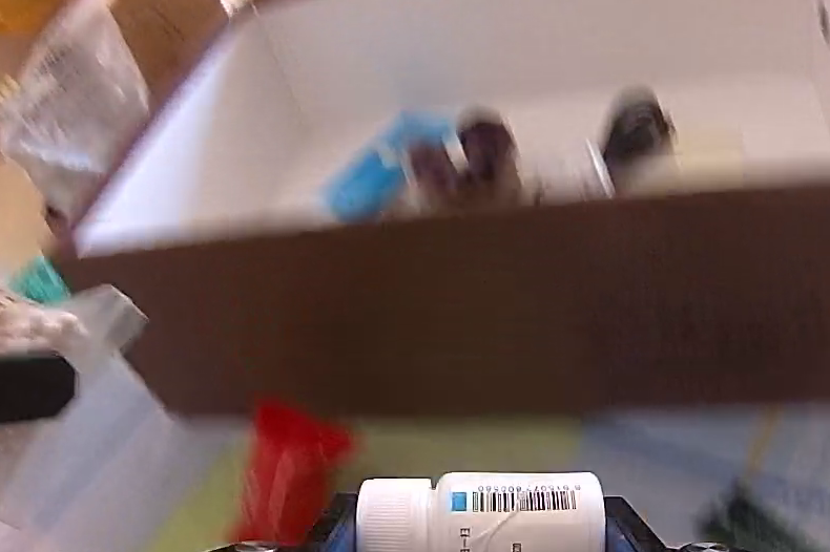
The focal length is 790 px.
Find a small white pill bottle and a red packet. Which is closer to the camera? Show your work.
Small white pill bottle: at (472, 542), depth ~ 11.5 cm
Red packet: at (297, 455), depth ~ 29.9 cm
Depths: 11.5 < 29.9
Answer: small white pill bottle
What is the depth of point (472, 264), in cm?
26.2
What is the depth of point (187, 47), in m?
1.188
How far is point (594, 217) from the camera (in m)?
0.237
